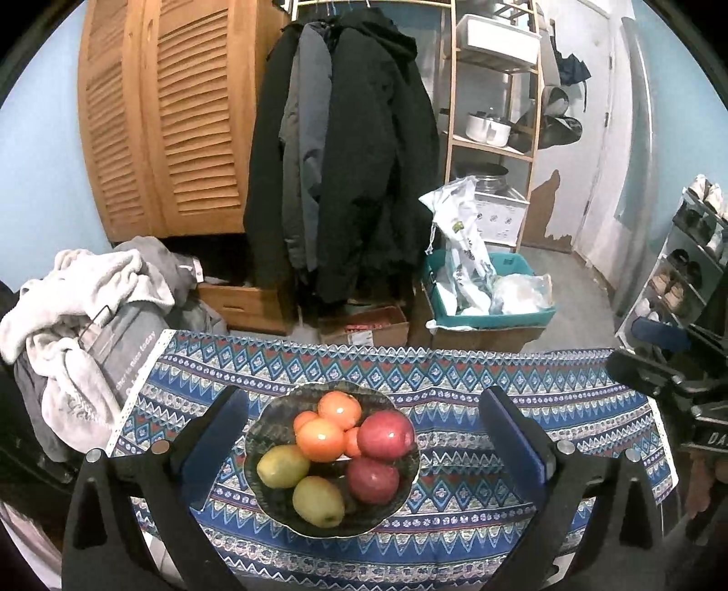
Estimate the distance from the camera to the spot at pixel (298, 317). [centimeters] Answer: 105.9 cm
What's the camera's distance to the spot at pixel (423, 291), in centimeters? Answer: 74.1 cm
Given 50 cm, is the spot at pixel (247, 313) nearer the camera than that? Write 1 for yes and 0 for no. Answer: 0
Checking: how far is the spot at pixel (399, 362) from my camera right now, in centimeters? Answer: 49.5 cm
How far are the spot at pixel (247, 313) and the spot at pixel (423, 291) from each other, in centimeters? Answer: 61.5 cm
